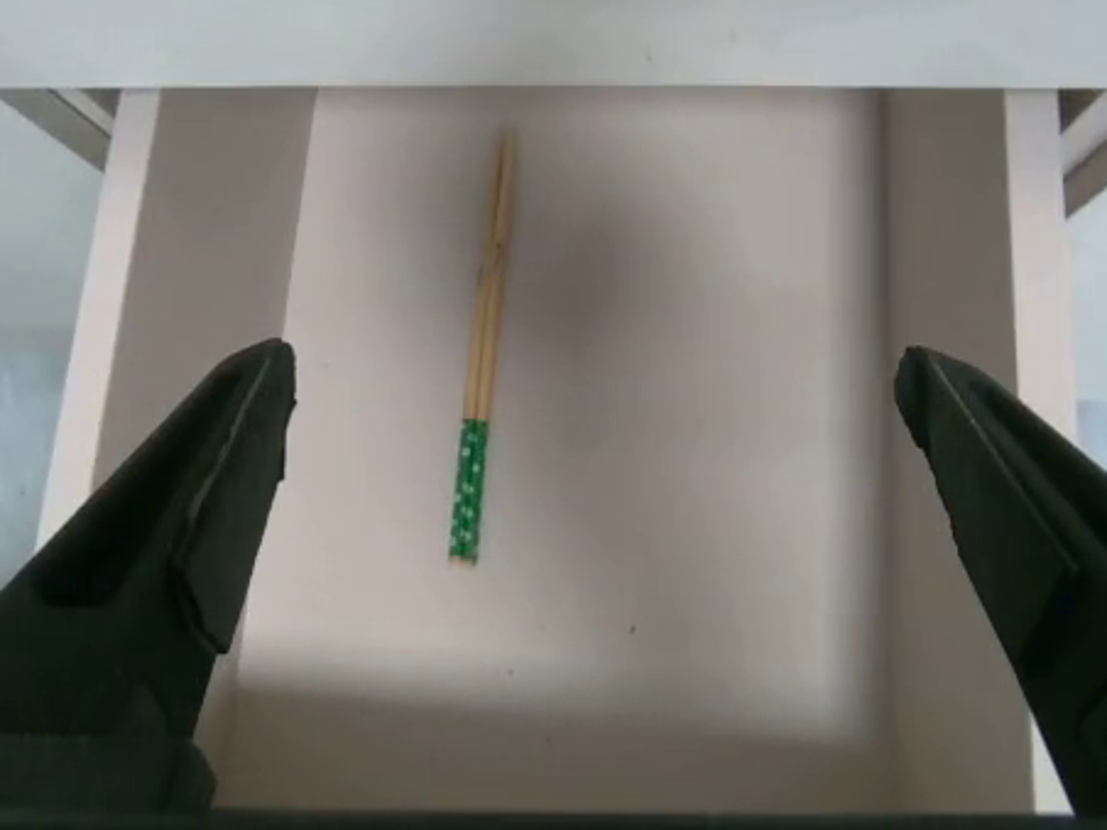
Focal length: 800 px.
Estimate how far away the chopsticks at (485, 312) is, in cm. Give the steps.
True size ≈ 22.2 cm
Opposite edges: (462, 561), (503, 136)
Size in the image = √((503 − 462)² + (561 − 136)²) = 427 px
Distance from the camera = focal length × true size / size in the image = 800 × 22.2 / 427 = 41.6 cm
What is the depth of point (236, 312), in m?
0.372
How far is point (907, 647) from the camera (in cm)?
34.1
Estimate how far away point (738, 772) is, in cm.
36.8
